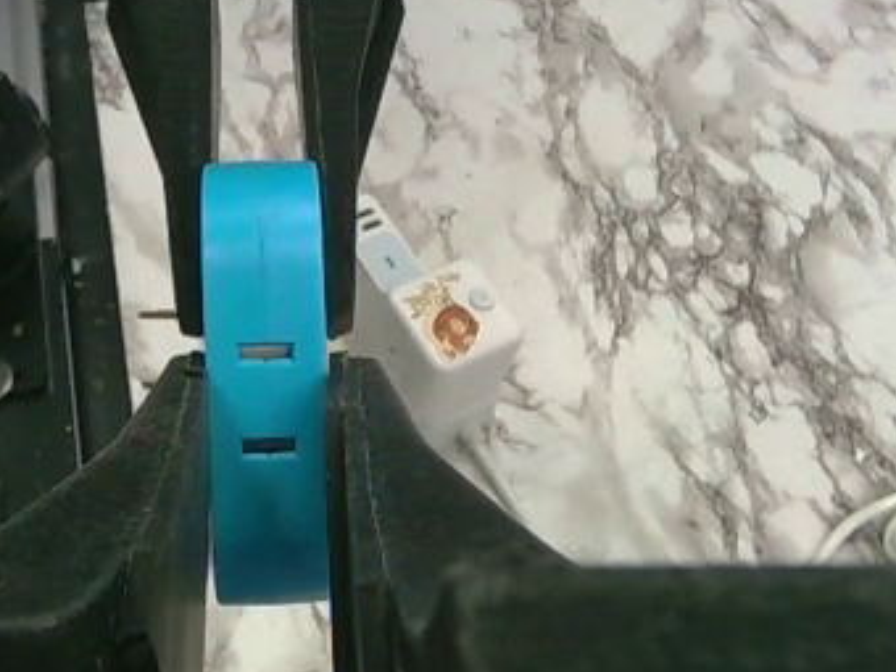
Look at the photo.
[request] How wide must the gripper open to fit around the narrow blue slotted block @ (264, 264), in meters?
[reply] About 0.015 m.
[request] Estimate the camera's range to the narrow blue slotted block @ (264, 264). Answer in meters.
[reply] About 0.136 m.
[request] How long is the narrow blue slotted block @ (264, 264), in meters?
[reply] About 0.059 m.
